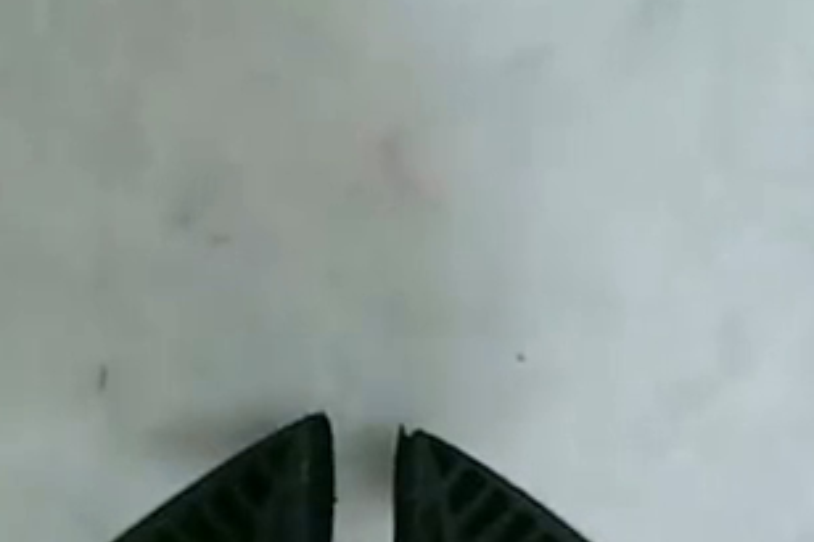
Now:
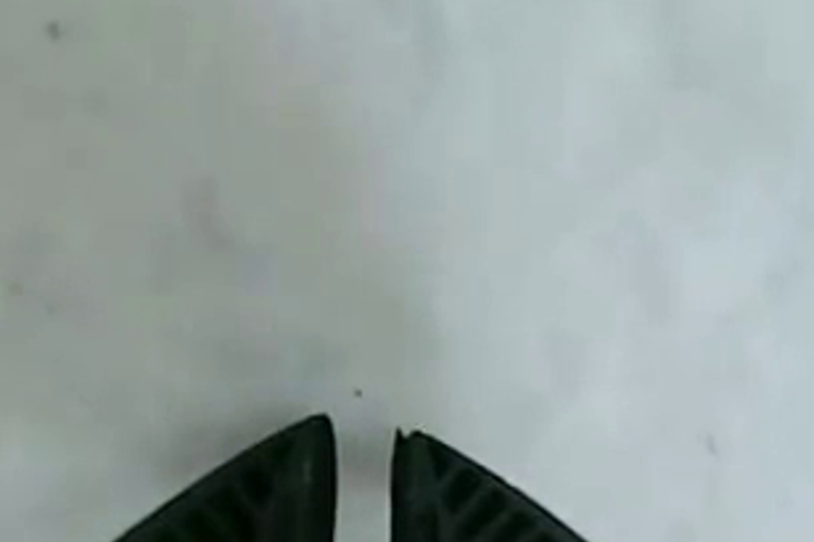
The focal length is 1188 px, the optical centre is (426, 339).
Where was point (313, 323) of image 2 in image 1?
[479, 281]
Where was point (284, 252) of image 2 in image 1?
[461, 205]
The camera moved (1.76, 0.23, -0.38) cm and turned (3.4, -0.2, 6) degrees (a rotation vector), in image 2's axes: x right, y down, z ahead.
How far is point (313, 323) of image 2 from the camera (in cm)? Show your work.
In image 1: (479, 281)
Lens distortion: small
Without the rotation = (479, 281) rotated by (-3.4, 0.2, -6) degrees = (480, 346)
Disparity in x = 480 - 313 = 167 px
Pixels from centre = 480 - 426 = 54 px
Depth = (focal length · move right - pixels from centre · move ahead) / disparity = (1188 · 1.76 - 54 · (-0.38)) / 167 = (2090.88 - (-20.52)) / 167 = 2111.4 / 167 = 12.6 cm
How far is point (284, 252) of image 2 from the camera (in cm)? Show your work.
In image 1: (461, 205)
Lens distortion: small
Without the rotation = (461, 205) rotated by (-3.4, 0.2, -6) degrees = (455, 273)
Disparity in x = 455 - 284 = 171 px
Pixels from centre = 455 - 426 = 29 px
Depth = (focal length · move right - pixels from centre · move ahead) / disparity = (1188 · 1.76 - 29 · (-0.38)) / 171 = (2090.88 - (-11.02)) / 171 = 2101.9 / 171 = 12.3 cm
